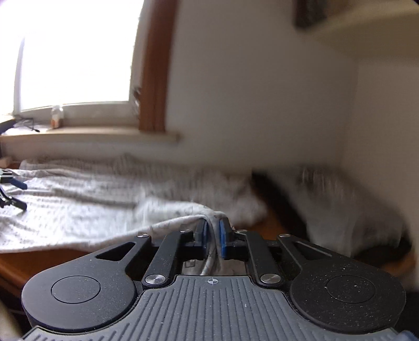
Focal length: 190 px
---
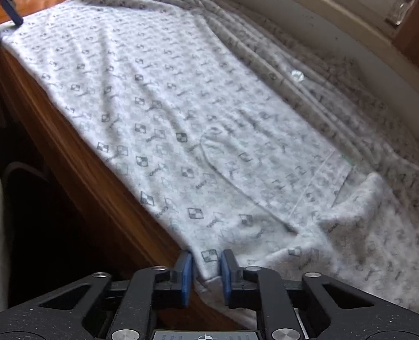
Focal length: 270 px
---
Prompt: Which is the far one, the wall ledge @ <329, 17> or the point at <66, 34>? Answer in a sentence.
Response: In this photo, of the wall ledge @ <329, 17> and the point at <66, 34>, the more distant one is the wall ledge @ <329, 17>.

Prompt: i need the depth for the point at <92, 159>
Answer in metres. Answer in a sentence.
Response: The distance from the camera to the point at <92, 159> comes out to 0.183 metres.

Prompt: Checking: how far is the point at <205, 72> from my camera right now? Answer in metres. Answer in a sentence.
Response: In camera coordinates, the point at <205, 72> has a depth of 0.283 metres.

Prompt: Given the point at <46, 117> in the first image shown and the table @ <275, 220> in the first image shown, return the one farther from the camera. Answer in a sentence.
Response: Looking at the point at <46, 117> in the first image shown and the table @ <275, 220> in the first image shown, the one further back is the point at <46, 117> in the first image shown.

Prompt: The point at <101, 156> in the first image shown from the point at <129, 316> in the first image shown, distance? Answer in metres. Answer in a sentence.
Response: The direct distance between the point at <101, 156> in the first image shown and the point at <129, 316> in the first image shown works out to 0.581 metres.

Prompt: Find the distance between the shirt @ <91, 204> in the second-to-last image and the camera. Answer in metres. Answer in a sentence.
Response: The distance from the camera to the shirt @ <91, 204> in the second-to-last image comes out to 0.332 metres.

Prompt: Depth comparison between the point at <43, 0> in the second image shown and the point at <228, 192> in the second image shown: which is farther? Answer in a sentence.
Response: Comparing the point at <228, 192> in the second image shown and the point at <43, 0> in the second image shown, the more distant object is the point at <43, 0> in the second image shown.

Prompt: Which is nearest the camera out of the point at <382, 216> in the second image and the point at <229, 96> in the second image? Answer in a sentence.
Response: The point at <382, 216> in the second image and the point at <229, 96> in the second image differ in depth, and the closer of them is the point at <382, 216> in the second image.

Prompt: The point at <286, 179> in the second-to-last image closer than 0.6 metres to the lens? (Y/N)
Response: Y

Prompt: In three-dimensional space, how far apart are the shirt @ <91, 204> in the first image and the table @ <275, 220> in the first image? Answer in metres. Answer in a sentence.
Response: The distance from the shirt @ <91, 204> in the first image to the table @ <275, 220> in the first image is 0.358 metres.

